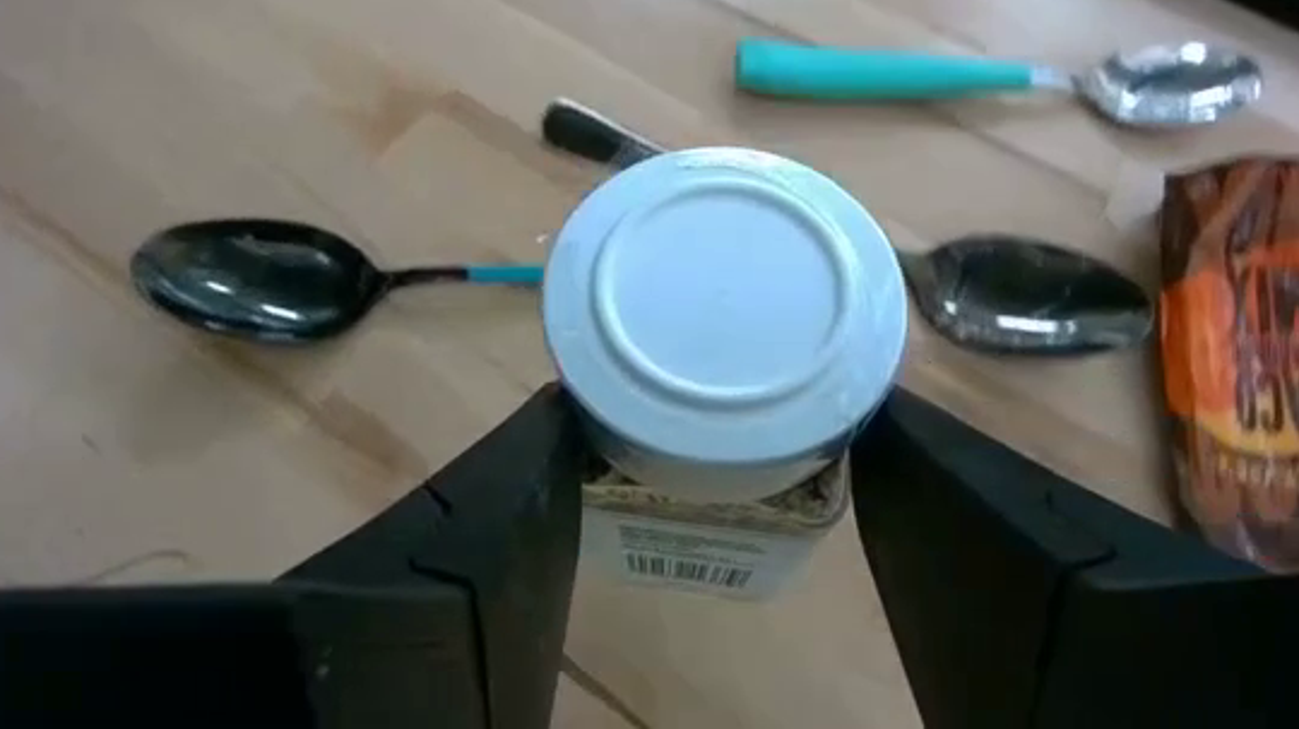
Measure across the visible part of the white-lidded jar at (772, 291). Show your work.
True size ≈ 4.4 cm
Edge pixels: (575, 404), (881, 230)
Apparent size = sqrt((881 - 575)^2 + (404 - 230)^2) = 352 px
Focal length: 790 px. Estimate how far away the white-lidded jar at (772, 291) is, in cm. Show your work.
Depth = focal length * true size / apparent size = 790 * 4.4 / 352 = 9.9 cm
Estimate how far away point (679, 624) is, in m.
0.211
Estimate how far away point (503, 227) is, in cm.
26.2
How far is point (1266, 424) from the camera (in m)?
0.233
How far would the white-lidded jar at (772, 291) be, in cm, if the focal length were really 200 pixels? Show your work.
Depth = focal length * true size / apparent size = 200 * 4.4 / 352 = 2.5 cm
